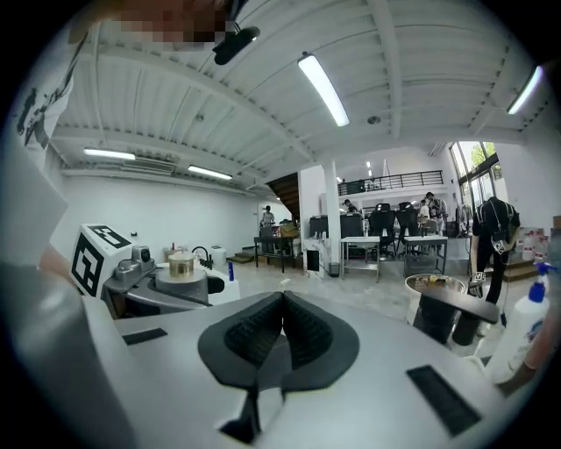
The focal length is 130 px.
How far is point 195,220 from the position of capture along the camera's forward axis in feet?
14.102

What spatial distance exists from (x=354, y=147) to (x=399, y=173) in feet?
22.039

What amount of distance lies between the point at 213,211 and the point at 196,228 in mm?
902

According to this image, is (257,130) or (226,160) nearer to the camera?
(257,130)

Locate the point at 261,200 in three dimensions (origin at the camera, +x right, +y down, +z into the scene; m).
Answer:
(-0.962, -1.184, 6.219)

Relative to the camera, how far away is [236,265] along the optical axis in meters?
4.313

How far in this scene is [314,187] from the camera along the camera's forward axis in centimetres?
436.0

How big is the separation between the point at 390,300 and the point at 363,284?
2.348 feet

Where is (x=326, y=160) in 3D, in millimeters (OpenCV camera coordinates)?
(1144, -1650, 3120)

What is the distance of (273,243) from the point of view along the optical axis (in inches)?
156.22

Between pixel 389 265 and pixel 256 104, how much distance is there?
4.194 m

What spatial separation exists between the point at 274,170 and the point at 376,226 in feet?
10.825

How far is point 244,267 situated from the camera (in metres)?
4.081

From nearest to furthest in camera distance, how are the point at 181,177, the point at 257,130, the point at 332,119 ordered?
the point at 332,119, the point at 257,130, the point at 181,177

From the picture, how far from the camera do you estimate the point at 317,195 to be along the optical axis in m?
4.520

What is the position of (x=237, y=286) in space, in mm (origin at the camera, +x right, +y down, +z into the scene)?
(-461, 630, 1263)

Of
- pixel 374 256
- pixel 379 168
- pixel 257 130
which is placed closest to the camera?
pixel 257 130

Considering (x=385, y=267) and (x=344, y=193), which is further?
(x=344, y=193)

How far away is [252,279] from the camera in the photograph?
3080 millimetres

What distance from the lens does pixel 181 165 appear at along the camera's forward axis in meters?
3.153

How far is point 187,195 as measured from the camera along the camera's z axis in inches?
160.33

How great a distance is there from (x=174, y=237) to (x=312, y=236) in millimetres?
4441

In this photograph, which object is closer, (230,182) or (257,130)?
(257,130)
